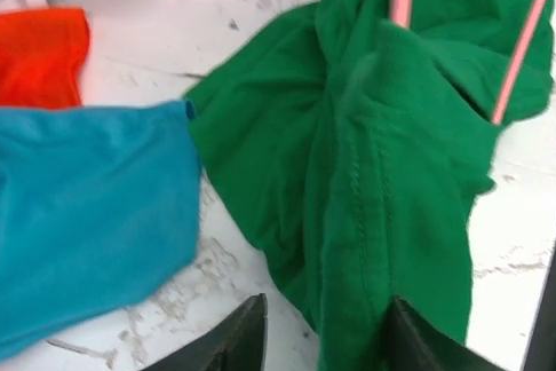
**How much more must the gripper move forward for its fingers to be level with the cloth at column 77, row 200?**
18.2 centimeters

**How far left/right must the TCP travel to sit in line with the cloth at column 77, row 200?**
left: 20.4 centimeters

